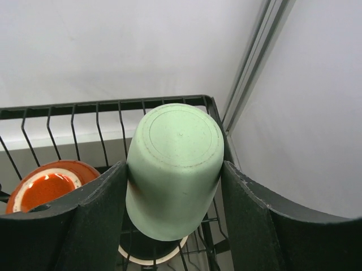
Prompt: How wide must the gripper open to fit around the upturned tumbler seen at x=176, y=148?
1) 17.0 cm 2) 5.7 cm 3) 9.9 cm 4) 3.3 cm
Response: 2)

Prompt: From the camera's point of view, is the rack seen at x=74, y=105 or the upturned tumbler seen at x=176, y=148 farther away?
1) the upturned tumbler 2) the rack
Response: 2)

